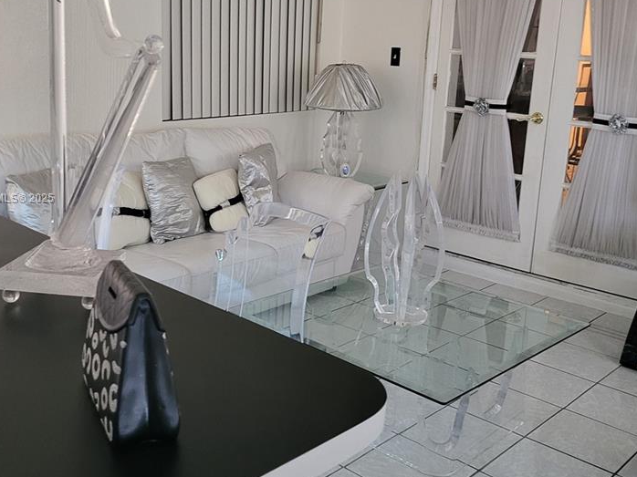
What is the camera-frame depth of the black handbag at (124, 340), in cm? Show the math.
Edges: (113, 260), (144, 441)
Real size across the line of sight ≈ 25.8 cm
Size in the image = √((144 − 113)² + (441 − 260)²) = 184 px
Focal length ≈ 760 px
Depth = focal length × real size ÷ size in the image = 760 × 25.8 ÷ 184 = 106.6 cm
